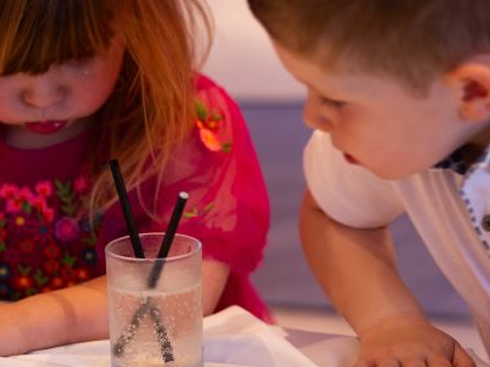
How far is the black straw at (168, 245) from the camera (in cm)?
144.9
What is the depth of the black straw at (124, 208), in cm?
146.8
